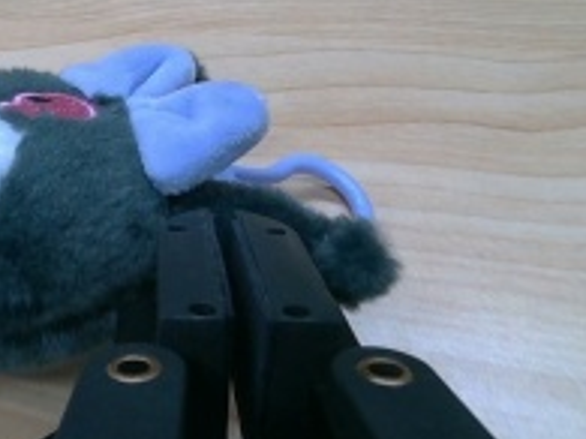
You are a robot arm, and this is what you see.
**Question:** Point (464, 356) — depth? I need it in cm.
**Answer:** 14.4 centimeters.

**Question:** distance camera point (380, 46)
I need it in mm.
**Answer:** 204 millimeters.

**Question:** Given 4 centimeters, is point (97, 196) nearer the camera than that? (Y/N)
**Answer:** N.

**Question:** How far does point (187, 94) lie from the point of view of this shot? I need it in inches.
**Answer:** 4.3 inches.

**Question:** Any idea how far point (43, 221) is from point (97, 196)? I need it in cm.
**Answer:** 1.0 centimeters.

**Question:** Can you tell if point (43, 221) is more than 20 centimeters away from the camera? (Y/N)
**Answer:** N.

